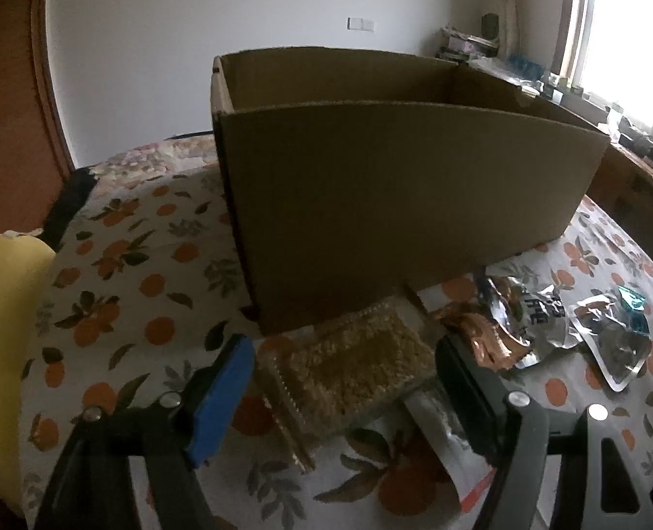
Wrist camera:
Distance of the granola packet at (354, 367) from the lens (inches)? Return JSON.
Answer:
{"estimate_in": 5}
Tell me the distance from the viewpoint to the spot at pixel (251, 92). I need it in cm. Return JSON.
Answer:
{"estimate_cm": 27}
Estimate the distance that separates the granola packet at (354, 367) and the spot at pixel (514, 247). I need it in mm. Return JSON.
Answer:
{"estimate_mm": 168}
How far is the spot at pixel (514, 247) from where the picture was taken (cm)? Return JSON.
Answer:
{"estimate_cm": 21}
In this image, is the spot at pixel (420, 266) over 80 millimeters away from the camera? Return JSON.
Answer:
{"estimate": true}
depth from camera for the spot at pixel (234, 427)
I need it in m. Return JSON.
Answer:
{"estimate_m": 0.13}
